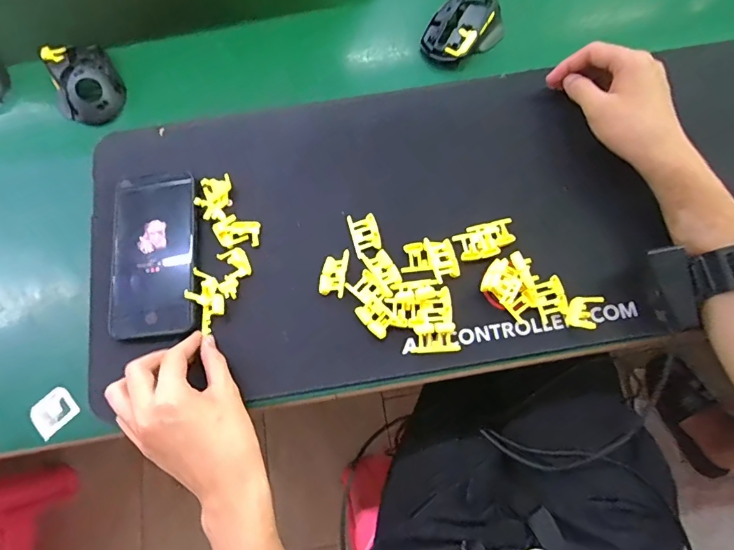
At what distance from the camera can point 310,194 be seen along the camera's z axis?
1.489 feet

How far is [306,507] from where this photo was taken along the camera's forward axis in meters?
1.02

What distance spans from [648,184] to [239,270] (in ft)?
1.29

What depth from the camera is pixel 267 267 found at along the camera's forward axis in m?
0.43

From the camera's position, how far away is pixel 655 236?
431mm

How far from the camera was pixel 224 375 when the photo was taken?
1.253 ft

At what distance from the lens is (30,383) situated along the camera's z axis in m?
0.45

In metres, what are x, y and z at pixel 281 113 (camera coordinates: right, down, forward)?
(-0.090, -0.170, 0.466)

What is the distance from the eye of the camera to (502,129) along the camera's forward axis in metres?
0.47

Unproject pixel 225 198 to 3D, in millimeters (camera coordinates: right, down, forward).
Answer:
(-143, -78, 448)

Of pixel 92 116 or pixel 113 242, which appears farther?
pixel 92 116

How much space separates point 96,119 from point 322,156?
10.38 inches

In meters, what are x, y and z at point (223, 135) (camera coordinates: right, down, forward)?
(-0.152, -0.147, 0.469)

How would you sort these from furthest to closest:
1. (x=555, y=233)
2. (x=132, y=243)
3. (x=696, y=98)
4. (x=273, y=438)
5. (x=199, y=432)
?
(x=273, y=438)
(x=696, y=98)
(x=555, y=233)
(x=132, y=243)
(x=199, y=432)

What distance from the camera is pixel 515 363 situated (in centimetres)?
40.3

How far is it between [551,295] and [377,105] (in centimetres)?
25.7

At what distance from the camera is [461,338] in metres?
0.41

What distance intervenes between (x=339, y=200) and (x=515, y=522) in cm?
37.4

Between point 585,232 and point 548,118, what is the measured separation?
0.12 metres

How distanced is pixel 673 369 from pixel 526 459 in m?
0.79

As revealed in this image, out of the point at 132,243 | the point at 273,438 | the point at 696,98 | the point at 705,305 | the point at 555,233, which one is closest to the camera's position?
the point at 705,305

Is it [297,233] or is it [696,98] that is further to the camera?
[696,98]

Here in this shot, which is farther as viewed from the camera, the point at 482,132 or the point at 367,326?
the point at 482,132
